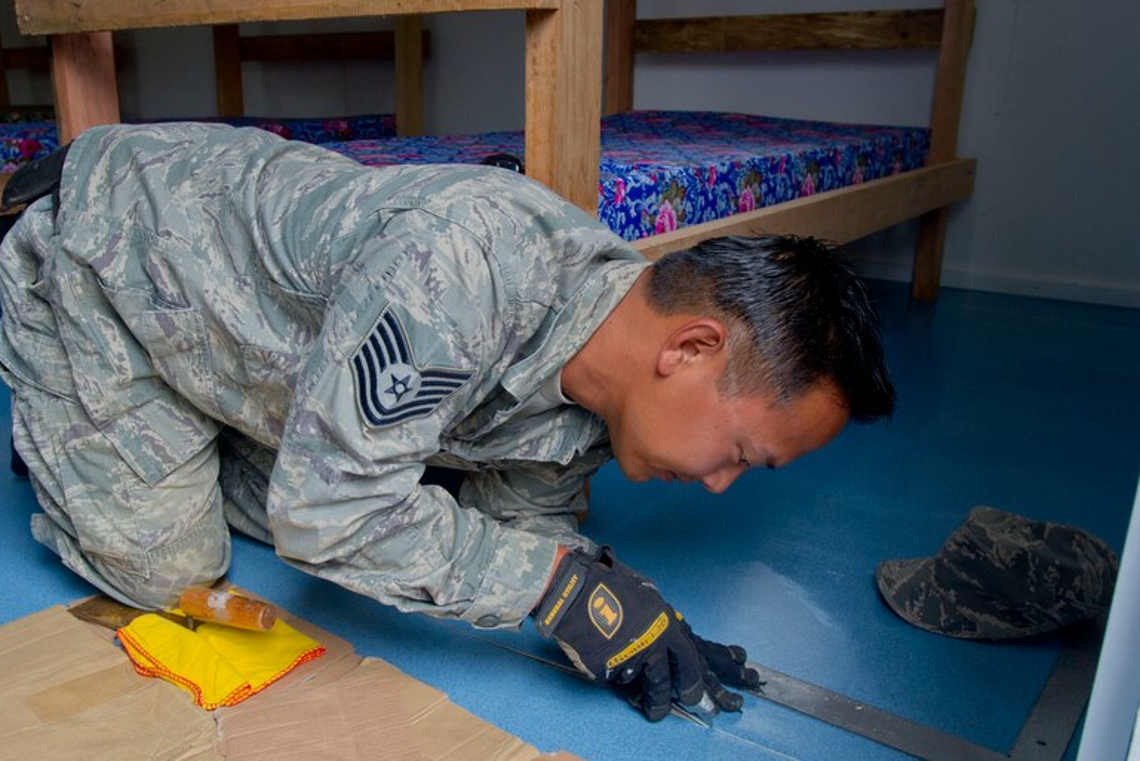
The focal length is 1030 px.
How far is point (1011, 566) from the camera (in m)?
1.313
